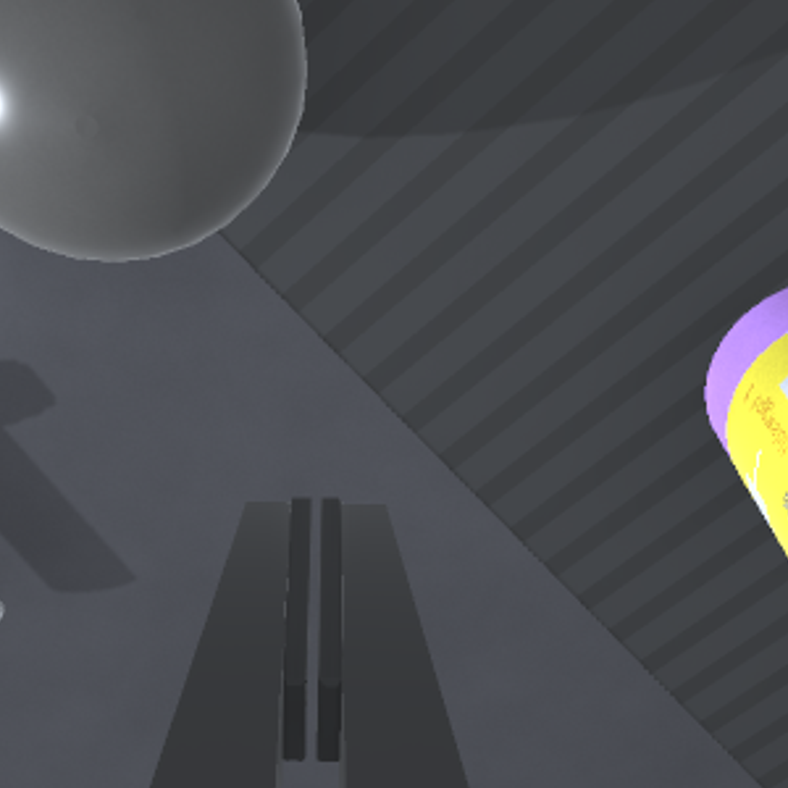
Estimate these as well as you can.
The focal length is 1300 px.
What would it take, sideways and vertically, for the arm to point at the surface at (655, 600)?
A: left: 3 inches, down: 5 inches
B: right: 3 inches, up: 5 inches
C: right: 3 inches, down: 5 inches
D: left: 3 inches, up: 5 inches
C

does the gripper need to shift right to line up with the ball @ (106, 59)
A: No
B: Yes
A

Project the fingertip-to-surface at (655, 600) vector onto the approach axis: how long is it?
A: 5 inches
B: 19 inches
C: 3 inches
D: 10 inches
A

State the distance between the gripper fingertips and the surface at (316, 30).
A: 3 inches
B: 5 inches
B

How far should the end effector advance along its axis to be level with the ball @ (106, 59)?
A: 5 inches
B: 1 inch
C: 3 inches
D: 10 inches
C

